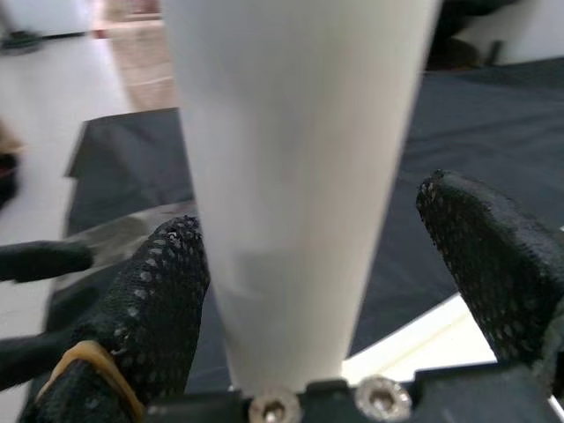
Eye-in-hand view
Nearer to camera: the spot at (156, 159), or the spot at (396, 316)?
the spot at (396, 316)
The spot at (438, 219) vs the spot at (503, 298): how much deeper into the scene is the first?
24 millimeters
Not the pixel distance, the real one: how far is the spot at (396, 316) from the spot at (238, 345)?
213 millimeters
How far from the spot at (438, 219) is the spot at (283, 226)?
47 millimeters
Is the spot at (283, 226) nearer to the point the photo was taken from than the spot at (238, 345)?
yes
